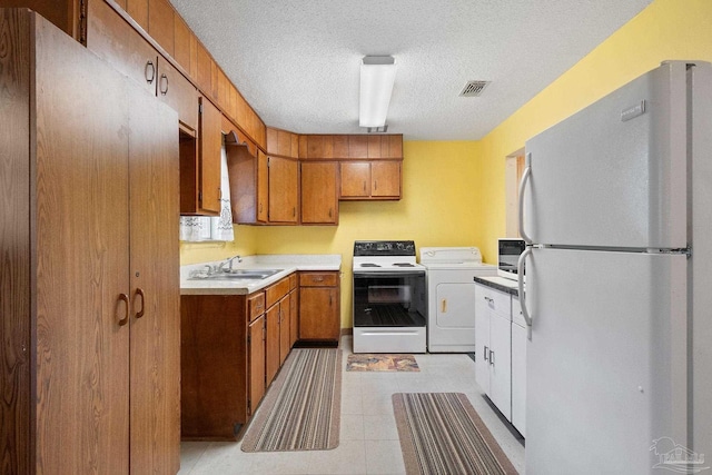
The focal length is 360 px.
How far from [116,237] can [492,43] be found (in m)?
2.24

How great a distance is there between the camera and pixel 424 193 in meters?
4.43

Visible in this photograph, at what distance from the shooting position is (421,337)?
370 centimetres

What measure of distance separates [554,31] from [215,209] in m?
2.33

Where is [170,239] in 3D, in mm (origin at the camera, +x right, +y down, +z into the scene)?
(-736, 9, 1423)

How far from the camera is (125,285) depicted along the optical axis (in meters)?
1.12

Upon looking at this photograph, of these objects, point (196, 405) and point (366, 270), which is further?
point (366, 270)

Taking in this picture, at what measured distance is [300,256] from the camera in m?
4.39

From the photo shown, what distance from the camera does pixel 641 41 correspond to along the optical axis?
1.88m

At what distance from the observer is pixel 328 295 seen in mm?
3893

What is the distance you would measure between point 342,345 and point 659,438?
3.34m

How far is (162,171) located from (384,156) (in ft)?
9.92

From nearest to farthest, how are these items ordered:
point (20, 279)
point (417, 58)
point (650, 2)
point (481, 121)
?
point (20, 279) → point (650, 2) → point (417, 58) → point (481, 121)

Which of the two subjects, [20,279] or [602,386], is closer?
[20,279]

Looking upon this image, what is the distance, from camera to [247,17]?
192 centimetres

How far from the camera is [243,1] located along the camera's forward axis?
5.91ft

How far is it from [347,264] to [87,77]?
360 centimetres

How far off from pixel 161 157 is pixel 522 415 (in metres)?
2.18

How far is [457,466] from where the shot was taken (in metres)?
1.86

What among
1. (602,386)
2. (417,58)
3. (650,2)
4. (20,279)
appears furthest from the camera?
(417,58)

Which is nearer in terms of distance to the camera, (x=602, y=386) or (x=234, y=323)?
(x=602, y=386)

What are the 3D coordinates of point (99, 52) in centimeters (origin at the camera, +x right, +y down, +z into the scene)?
(-92, -66, 128)

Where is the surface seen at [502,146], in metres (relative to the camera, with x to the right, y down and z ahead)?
(1.52, -0.95, 3.71)
